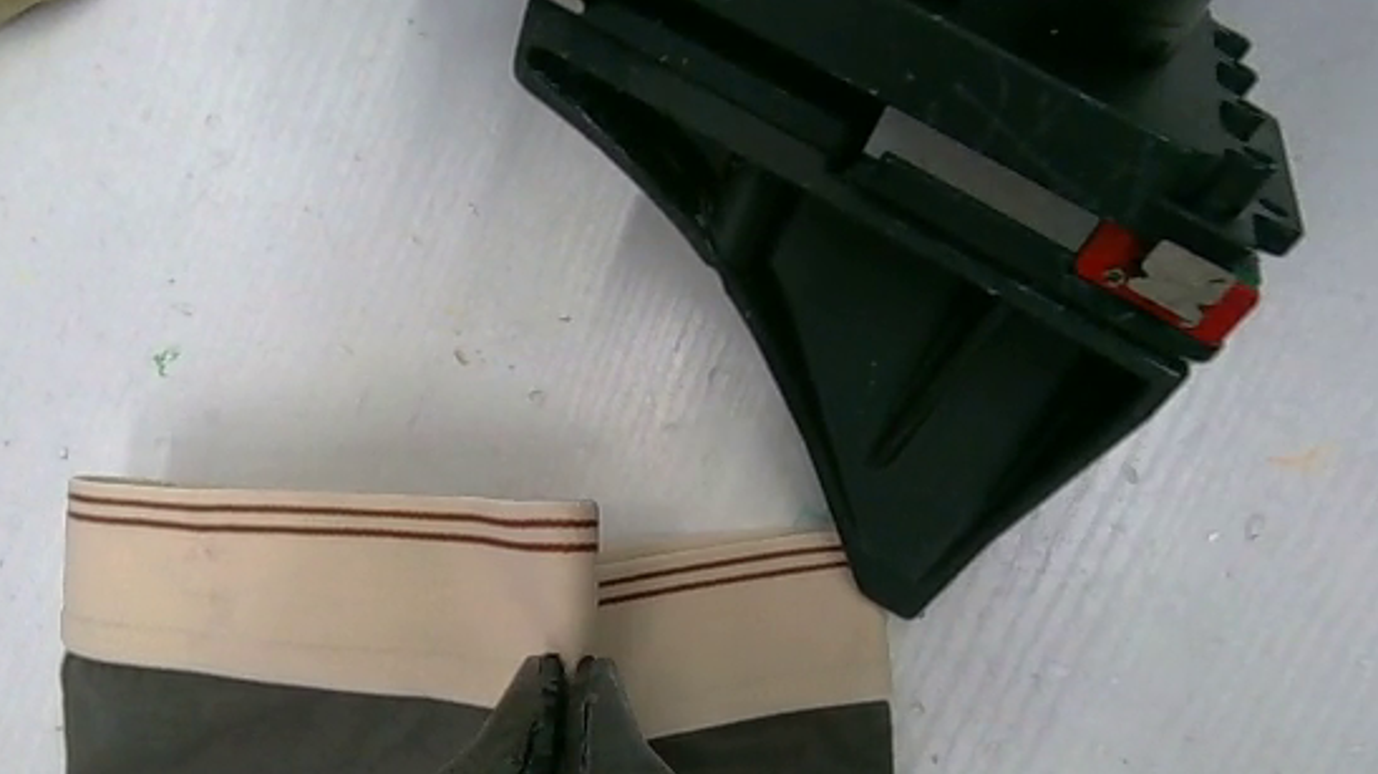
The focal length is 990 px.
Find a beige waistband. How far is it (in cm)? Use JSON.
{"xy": [389, 596], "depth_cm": 17.9}
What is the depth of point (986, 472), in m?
0.153
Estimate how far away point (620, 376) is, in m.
0.203
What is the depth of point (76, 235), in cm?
22.1
